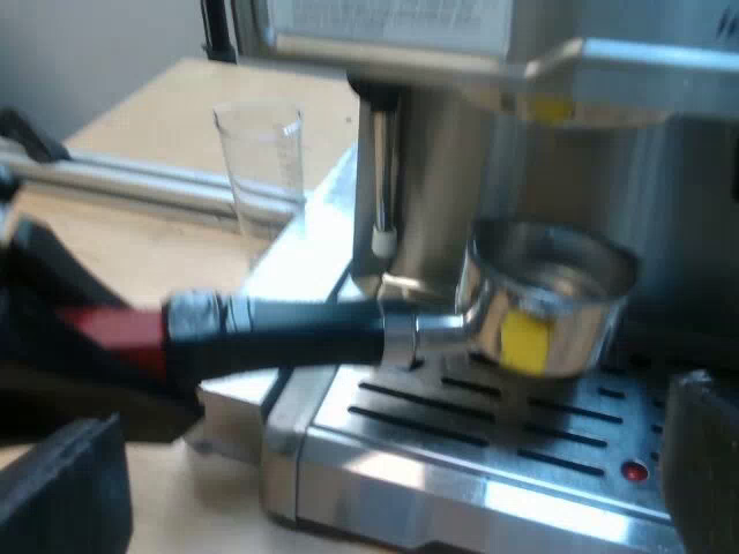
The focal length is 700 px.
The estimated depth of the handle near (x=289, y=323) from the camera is 23.3 cm.
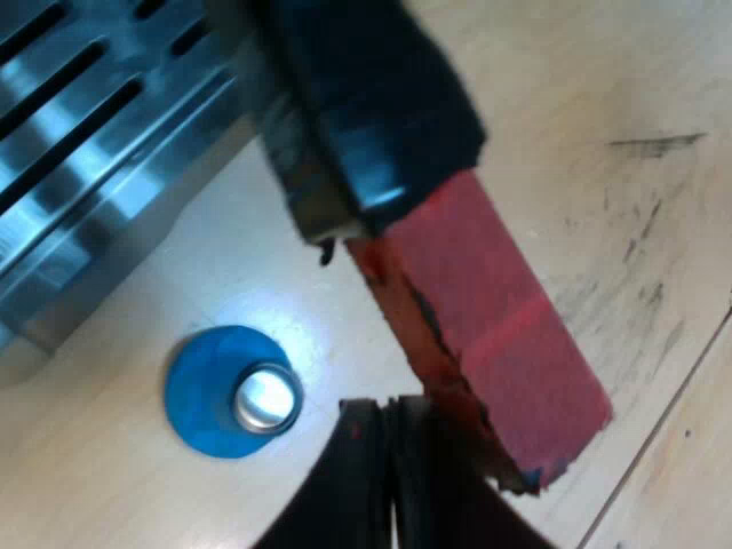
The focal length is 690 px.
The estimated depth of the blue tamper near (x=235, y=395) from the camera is 20.6 cm.
